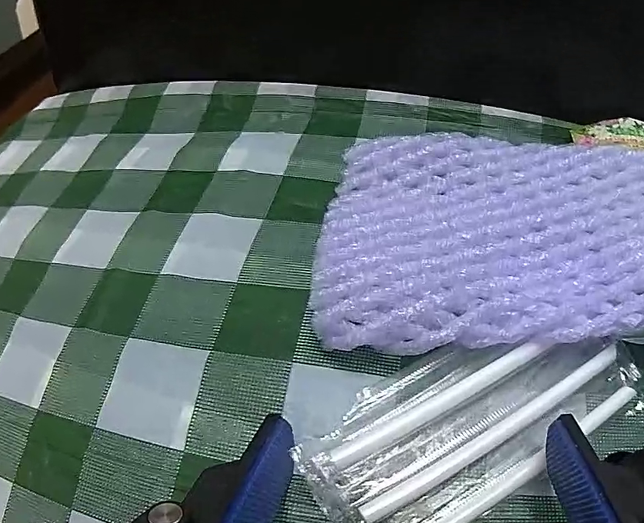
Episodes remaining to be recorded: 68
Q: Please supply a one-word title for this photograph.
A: Tabletop
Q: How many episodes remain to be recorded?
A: 68 episodes remain.
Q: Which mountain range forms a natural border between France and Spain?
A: The Pyrenees form a natural border between France and Spain.
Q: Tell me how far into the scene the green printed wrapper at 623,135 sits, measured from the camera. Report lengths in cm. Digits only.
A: 18.5
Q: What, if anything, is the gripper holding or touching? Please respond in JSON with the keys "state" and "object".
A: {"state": "jaws apart on either side of the object, with no firm grasp evident", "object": "clear plastic packet containing white sticks"}
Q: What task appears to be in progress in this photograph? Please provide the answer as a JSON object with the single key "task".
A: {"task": "apparently picking up or positioning a clear plastic packet of white sticks beside a lavender mesh item"}
